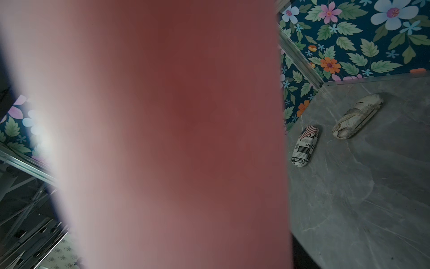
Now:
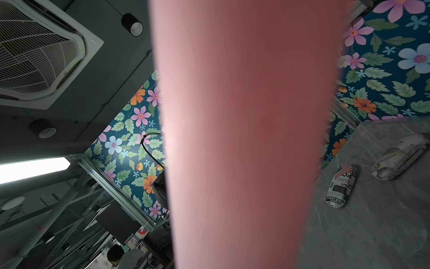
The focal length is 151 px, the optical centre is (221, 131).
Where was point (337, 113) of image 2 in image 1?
[304, 74]
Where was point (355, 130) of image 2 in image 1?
[319, 92]
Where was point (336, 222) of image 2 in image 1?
[299, 179]
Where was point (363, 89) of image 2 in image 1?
[332, 47]
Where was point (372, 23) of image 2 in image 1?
out of view
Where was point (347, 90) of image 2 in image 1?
[316, 48]
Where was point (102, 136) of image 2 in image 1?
[15, 111]
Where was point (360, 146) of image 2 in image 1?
[323, 107]
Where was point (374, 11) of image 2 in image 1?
out of view
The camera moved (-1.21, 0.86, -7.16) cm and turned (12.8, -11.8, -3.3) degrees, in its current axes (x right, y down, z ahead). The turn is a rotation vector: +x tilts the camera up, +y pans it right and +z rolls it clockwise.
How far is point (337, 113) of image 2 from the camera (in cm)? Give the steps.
In image 1: (304, 74)
Lens distortion: small
Without the rotation = (304, 74) rotated by (-12.8, 11.8, 3.3) degrees = (346, 111)
Parallax in x = 346 - 337 = 9 px, too small to triangulate
Depth ≈ 76.8 cm
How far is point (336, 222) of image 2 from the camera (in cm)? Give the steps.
In image 1: (299, 179)
Lens distortion: small, but non-square pixels can throw off triangulation
Depth ≈ 49.2 cm
